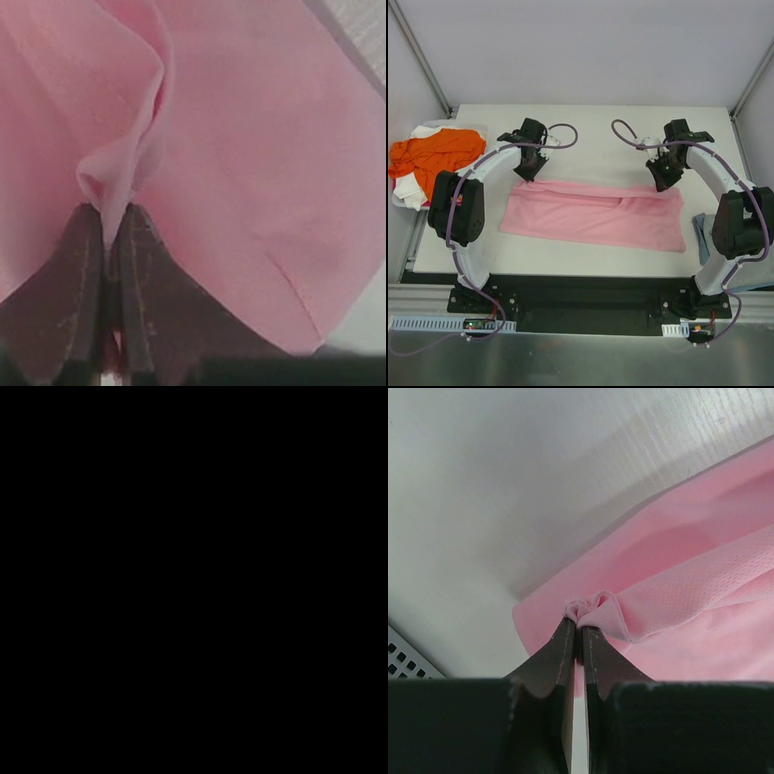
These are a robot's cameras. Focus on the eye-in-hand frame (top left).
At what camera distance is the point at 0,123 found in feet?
0.655

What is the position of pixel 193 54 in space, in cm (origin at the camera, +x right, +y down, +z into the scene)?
(0.0, -4.3, 21.0)

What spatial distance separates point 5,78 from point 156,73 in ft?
0.146

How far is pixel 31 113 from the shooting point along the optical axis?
0.202 m

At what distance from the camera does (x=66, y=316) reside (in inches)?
3.46

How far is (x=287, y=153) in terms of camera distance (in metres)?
0.234

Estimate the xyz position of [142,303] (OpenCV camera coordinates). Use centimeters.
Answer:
(-0.7, 1.4, 9.2)

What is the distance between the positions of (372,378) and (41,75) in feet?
0.590

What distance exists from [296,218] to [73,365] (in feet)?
0.608

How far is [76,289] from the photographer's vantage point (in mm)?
97

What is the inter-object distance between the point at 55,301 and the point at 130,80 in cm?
11.8

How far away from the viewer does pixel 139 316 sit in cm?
8.9

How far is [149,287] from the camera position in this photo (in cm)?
9.9

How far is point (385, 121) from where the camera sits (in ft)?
0.758

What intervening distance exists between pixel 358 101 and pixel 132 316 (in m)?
0.156

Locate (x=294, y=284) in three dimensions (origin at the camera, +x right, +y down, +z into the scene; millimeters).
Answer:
(37, 33, 262)

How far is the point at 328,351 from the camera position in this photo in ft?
0.939
